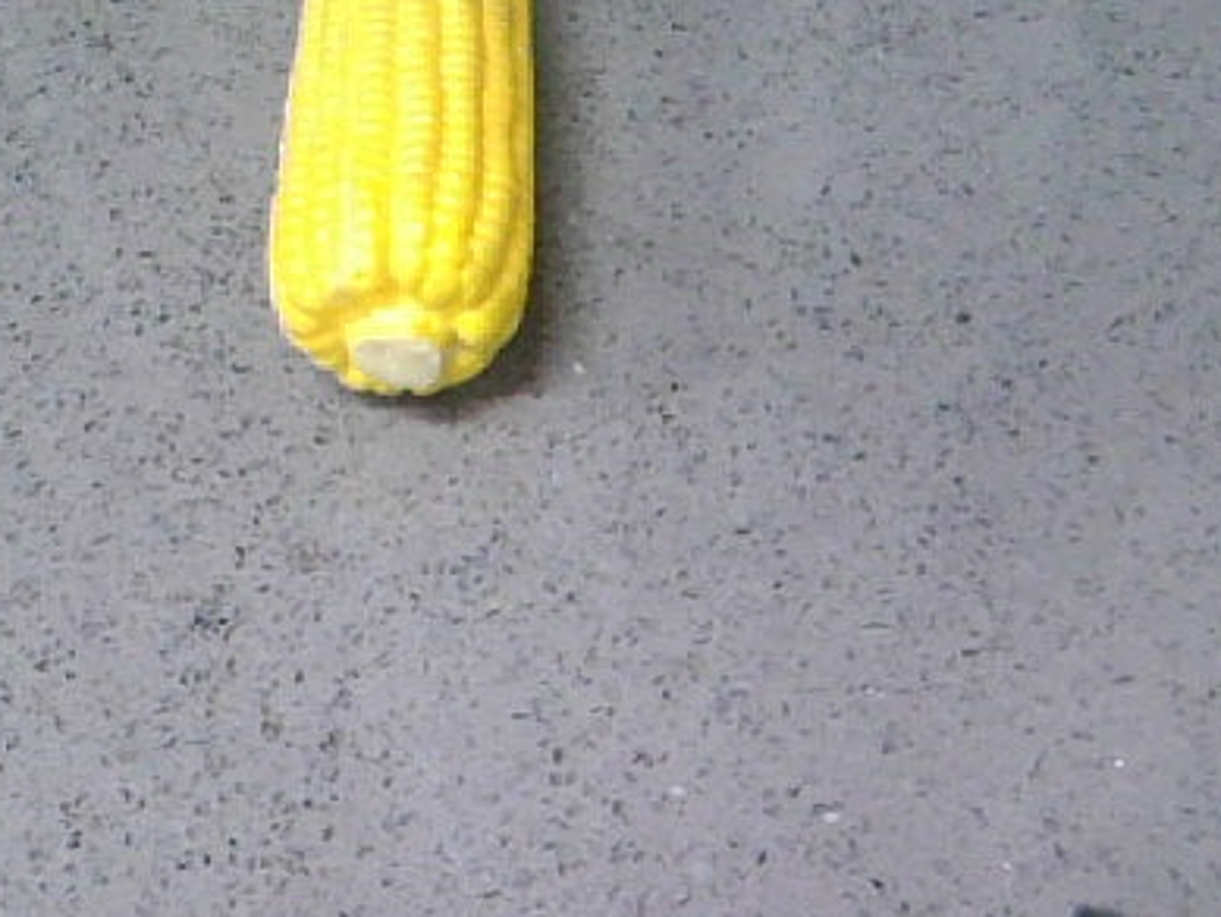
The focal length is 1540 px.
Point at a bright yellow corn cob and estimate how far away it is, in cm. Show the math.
Pixel: (406, 168)
Edge pixels: (280, 169), (532, 169)
Size in the image = 532 − 280 = 252 px
Actual size ≈ 4.9 cm
Distance from the camera = focal length × actual size / size in the image = 1540 × 4.9 / 252 = 29.9 cm
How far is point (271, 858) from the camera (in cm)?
27.3
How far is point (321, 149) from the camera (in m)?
0.30
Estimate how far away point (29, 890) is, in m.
0.27
